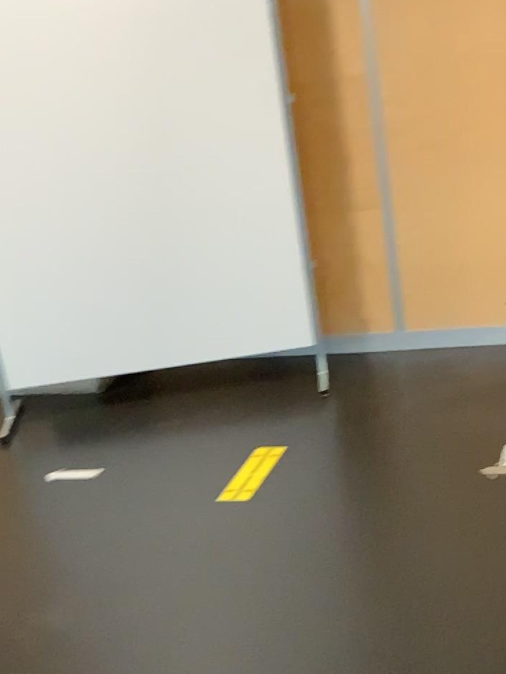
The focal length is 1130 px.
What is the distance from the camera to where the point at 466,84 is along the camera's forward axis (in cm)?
415

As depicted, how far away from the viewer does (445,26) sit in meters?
4.11

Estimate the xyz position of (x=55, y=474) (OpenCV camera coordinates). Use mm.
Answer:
(-666, 462, 3784)

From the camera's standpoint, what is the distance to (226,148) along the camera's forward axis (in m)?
4.11

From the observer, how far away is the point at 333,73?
14.1 ft

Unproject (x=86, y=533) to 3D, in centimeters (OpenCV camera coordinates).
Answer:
(-49, 58, 332)

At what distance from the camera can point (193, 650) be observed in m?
2.62

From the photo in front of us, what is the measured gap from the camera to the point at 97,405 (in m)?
4.40

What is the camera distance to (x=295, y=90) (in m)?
4.31

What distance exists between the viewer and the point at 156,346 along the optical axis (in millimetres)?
4331

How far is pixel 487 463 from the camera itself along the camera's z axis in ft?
11.0

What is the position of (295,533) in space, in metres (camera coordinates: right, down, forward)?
(0.12, 0.55, 3.13)
